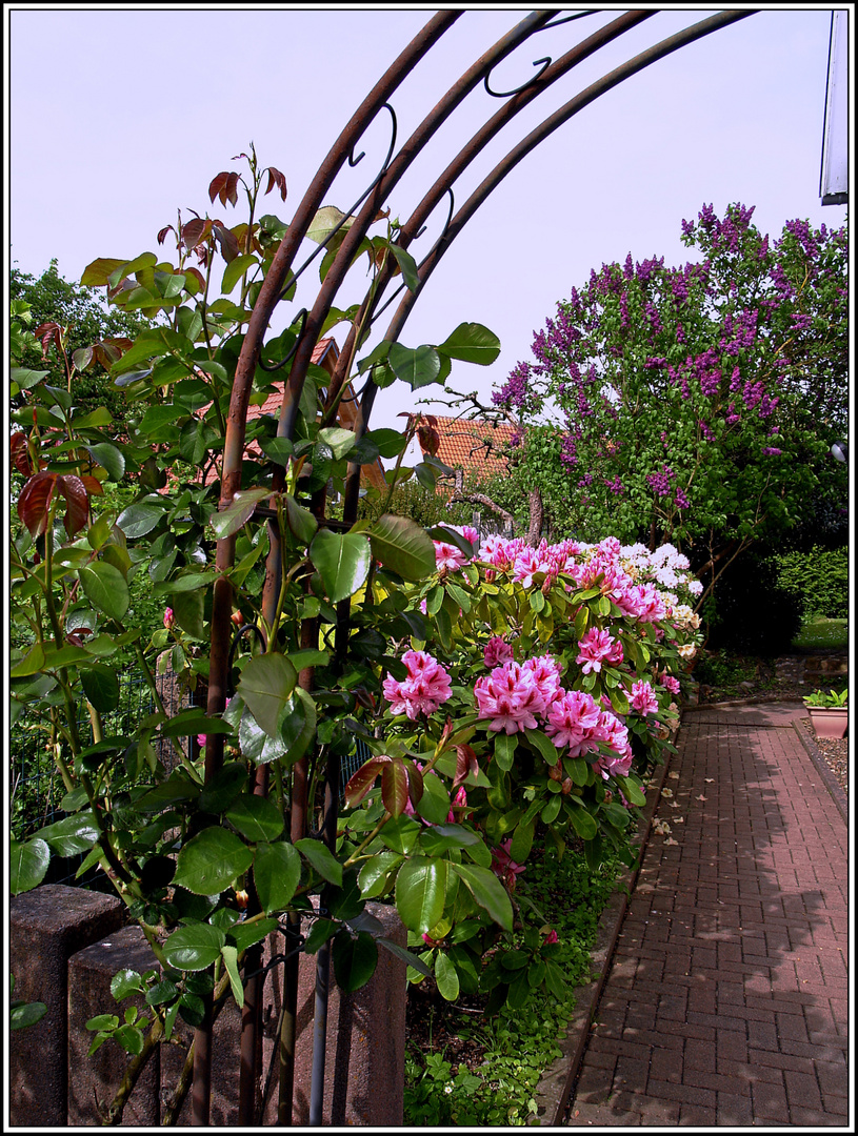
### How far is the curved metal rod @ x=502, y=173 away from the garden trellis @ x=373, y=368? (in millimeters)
288 millimeters

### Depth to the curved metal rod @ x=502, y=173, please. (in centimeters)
118 centimeters

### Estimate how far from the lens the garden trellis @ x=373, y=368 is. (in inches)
45 inches

